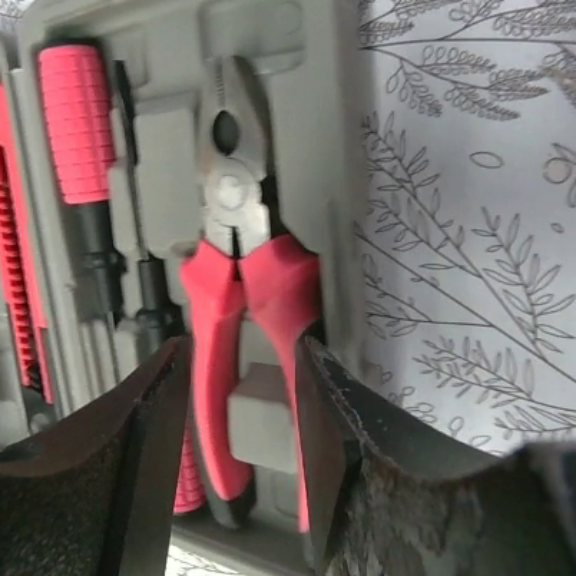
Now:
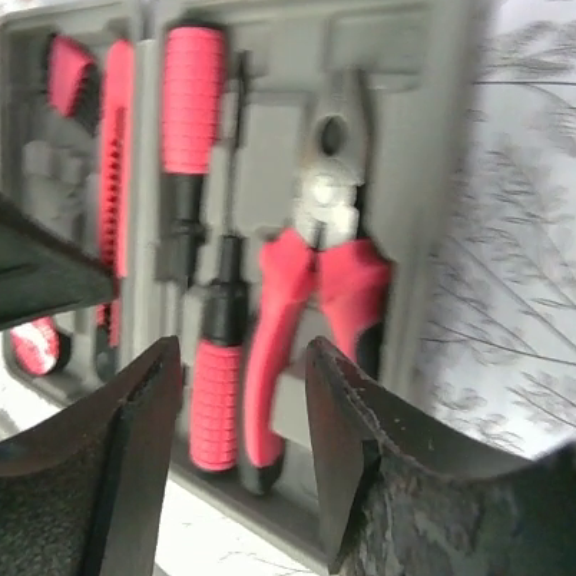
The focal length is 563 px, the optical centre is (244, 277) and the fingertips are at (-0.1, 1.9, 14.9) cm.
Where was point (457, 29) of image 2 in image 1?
out of view
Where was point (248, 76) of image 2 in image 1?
[130, 87]
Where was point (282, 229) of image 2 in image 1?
[197, 243]
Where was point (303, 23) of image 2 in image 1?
[174, 20]
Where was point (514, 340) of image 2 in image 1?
[409, 309]
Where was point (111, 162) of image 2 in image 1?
out of view
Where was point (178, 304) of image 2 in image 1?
[109, 343]
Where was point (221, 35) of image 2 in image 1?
[94, 49]
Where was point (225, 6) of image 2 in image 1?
[90, 17]
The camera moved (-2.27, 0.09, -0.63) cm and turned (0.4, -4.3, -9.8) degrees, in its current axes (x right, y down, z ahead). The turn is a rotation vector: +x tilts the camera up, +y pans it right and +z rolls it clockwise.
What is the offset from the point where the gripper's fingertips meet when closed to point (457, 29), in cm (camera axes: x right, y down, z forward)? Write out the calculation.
Match in image 1: out of view, so can't triangulate
Estimated depth ≈ 15.6 cm
Right of the camera ≈ 6.0 cm
Down from the camera ≈ -7.0 cm
From the fingertips = (right, down, depth) − fingertips = (6.0, -7.0, 15.6) − (-0.1, 1.9, 14.9) = (6.1, -8.9, 0.7) cm
If I closed now, would that point be between the fingertips? no
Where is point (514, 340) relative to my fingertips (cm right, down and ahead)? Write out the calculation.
Match in image 1: (409, 309)
Lens distortion: small
Without the rotation = (409, 309) rotated by (-0.4, 4.3, 9.8) degrees = (447, 346)
Parallax in x = 447 − 514 = -67 px
Pixels from centre = 447 − 244 = 203 px
Depth = (focal length × move right − pixels from centre × move ahead) / parallax = (563 × (-2.27) − 203 × (-0.63)) / (-67) = (-1278.01 − (-127.89)) / (-67) = -1150.12 / (-67) = 17.2 cm
Right of the camera = (x − centre x) × depth / focal length = (514 − 244) × 17.2 / 563 = 8.2 cm
Down from the camera = (y − centre y) × depth / focal length = (340 − 277) × 17.2 / 563 = 1.9 cm
From the fingertips = (right, down, depth) − fingertips = (8.2, 1.9, 17.2) − (-0.1, 1.9, 14.9) = (8.3, 0.0, 2.3) cm
If I closed now, would that point be between the fingertips? no
